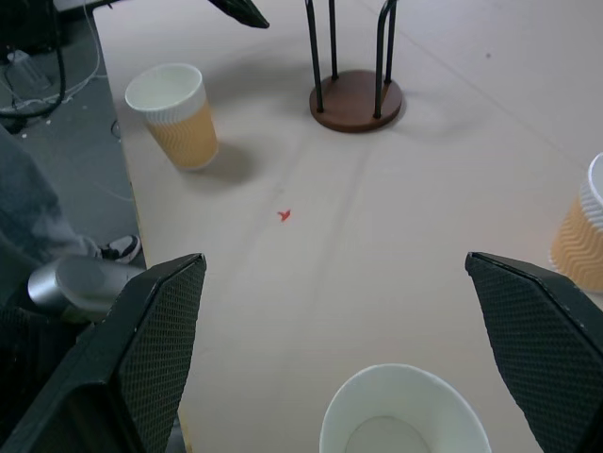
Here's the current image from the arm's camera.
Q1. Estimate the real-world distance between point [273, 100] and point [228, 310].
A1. 26.3 cm

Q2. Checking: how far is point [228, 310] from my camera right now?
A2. 29.4 cm

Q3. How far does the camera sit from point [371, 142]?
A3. 38.6 cm

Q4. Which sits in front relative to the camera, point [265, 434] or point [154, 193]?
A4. point [265, 434]

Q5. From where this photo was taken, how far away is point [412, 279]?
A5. 29.2 cm

